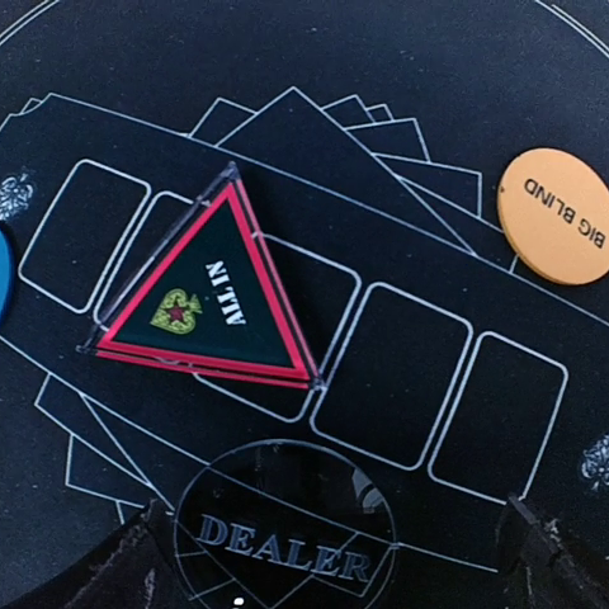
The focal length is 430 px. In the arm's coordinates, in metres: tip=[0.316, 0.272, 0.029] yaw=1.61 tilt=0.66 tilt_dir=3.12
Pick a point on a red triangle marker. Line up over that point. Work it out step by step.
Red triangle marker: pixel (206, 305)
Where the gripper would land: (336, 516)
Gap right in the image ≈ -0.035 m
Gap up in the image ≈ 0.058 m
Image right, in the arm's axes = (cos(yaw), sin(yaw)) = (cos(1.61), sin(1.61)) = (-0.039, 0.999)
Image up, in the arm's axes = (-sin(yaw), cos(yaw)) = (-0.999, -0.039)
Move = gap right × image right + gap up × image up = -0.035 × (-0.039, 0.999) + 0.058 × (-0.999, -0.039) = (-0.057, -0.037) m
Goal = tip + move = (0.316, 0.272) + (-0.057, -0.037) = (0.259, 0.235) m
Distance to move = √((-0.057)² + (-0.037)²) = 0.068 m
Lined up before moving (within 0.02 m)? 0.068 ≥ 0.02, so no
